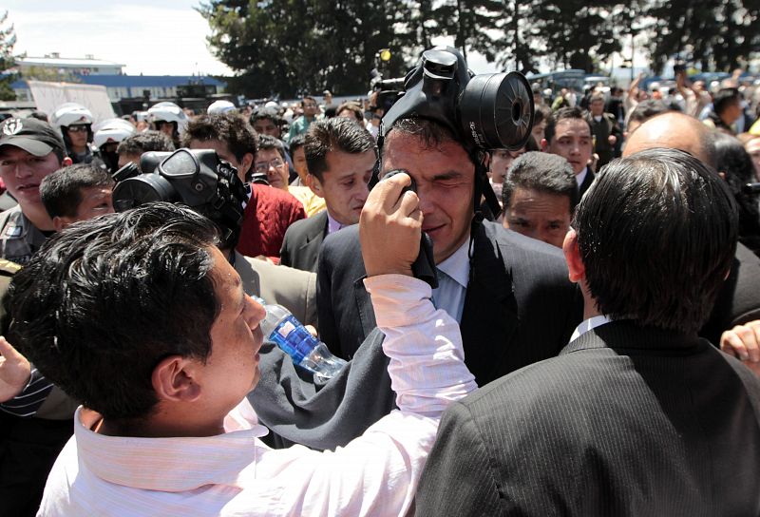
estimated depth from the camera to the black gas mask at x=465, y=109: 46.1 in
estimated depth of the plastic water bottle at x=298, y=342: 46.5 in
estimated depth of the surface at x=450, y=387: 38.1 in
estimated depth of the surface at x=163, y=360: 35.1 in
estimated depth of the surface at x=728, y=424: 36.0 in
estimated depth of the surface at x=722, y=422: 35.9 in
